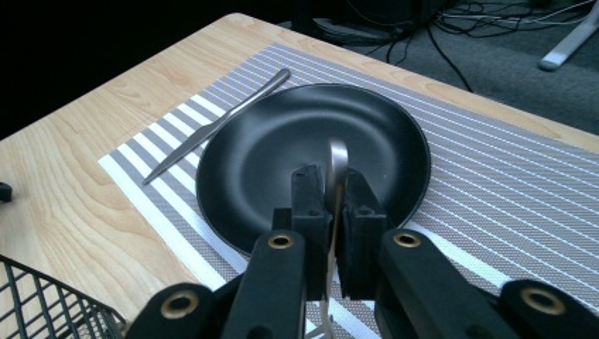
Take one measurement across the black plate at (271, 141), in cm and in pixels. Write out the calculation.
True size ≈ 20.8 cm
Opposite edges: (196, 184), (425, 141)
Size in the image = √((425 − 196)² + (184 − 141)²) = 233 px
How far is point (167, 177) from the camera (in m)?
0.330
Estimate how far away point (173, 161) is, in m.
0.340
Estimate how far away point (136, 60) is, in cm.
121.2
